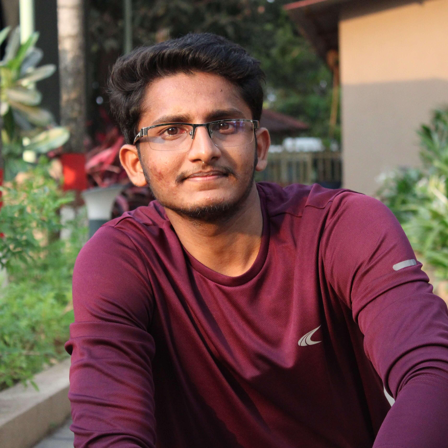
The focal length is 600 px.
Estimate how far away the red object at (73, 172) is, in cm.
577.3
